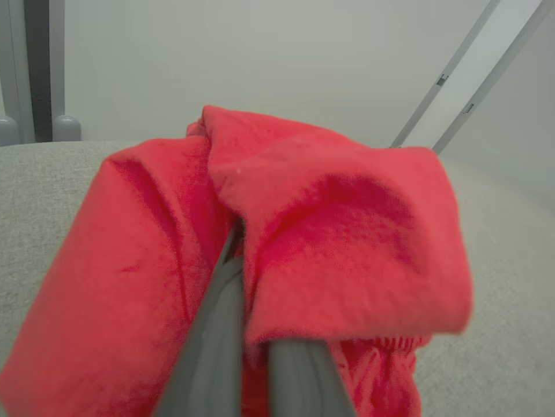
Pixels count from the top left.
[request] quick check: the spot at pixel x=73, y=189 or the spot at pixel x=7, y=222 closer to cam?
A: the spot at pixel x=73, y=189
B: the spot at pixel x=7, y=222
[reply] B: the spot at pixel x=7, y=222
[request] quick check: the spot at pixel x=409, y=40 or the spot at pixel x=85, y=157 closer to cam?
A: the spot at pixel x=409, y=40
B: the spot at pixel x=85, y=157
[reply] B: the spot at pixel x=85, y=157
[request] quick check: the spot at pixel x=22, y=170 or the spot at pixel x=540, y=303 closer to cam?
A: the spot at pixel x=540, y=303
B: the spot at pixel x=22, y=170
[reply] B: the spot at pixel x=22, y=170
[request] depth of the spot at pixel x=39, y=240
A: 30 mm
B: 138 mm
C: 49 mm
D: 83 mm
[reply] B: 138 mm
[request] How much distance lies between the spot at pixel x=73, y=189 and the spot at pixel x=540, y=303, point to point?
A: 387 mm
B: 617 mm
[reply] A: 387 mm
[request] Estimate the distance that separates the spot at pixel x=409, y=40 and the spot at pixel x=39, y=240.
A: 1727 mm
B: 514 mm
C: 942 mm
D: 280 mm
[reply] C: 942 mm
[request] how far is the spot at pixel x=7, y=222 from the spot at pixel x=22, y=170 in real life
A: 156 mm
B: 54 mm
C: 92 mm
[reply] B: 54 mm
